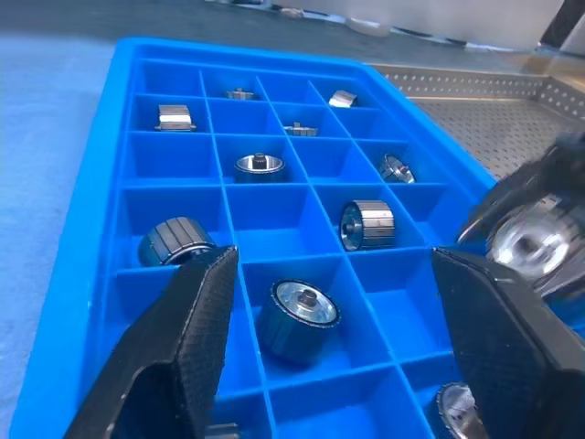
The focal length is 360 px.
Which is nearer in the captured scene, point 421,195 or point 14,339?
point 14,339

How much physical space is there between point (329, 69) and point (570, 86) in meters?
0.459

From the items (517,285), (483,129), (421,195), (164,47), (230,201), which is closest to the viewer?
(517,285)

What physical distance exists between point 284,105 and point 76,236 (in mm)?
205

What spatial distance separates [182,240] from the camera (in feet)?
0.555

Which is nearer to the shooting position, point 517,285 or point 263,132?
point 517,285

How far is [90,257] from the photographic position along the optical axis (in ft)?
0.416

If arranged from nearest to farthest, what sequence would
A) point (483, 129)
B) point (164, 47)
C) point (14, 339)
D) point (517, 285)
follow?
point (517, 285)
point (14, 339)
point (164, 47)
point (483, 129)

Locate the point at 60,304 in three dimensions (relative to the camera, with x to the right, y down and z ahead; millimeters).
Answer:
(-73, 26, 110)

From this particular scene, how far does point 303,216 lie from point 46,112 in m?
0.230

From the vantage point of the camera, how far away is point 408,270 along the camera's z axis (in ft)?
0.655

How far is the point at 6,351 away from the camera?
141 millimetres

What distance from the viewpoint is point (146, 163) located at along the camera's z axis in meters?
0.234

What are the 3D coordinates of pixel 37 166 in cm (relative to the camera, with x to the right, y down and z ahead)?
(-16.8, -3.7, 23.2)

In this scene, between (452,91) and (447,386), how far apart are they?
478 millimetres

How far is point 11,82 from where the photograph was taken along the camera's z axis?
1.011 ft

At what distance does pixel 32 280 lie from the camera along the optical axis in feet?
0.553

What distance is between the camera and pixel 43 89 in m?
0.309

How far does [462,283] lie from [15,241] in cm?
21.0

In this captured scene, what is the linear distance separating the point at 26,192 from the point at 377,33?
0.686m

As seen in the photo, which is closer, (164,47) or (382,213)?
(382,213)

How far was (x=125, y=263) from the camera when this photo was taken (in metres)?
0.174

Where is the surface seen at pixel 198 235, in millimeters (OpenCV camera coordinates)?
(-46, 6, 174)
